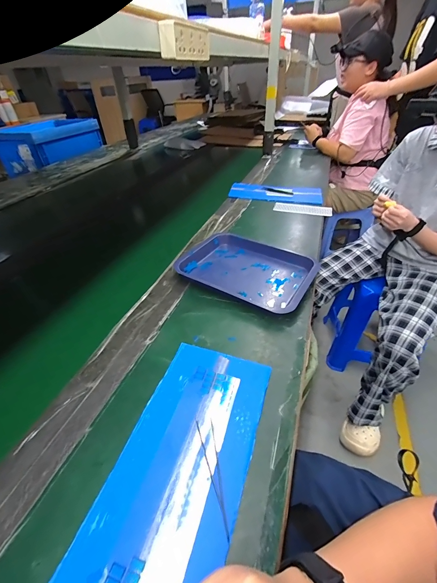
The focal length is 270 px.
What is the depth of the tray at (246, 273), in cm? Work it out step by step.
Edge pixels: (195, 246), (306, 291)
Actual size ≈ 27.5 cm
Size in the image = sqrt((306 - 195)^2 + (291 - 246)^2) = 120 px
Depth = focal length * actual size / size in the image = 270 * 27.5 / 120 = 61.9 cm
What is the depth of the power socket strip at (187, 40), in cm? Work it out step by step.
Edge pixels: (159, 40), (209, 40)
Actual size ≈ 10.0 cm
Size in the image = 209 - 159 = 50 px
Depth = focal length * actual size / size in the image = 270 * 10.0 / 50 = 54.0 cm
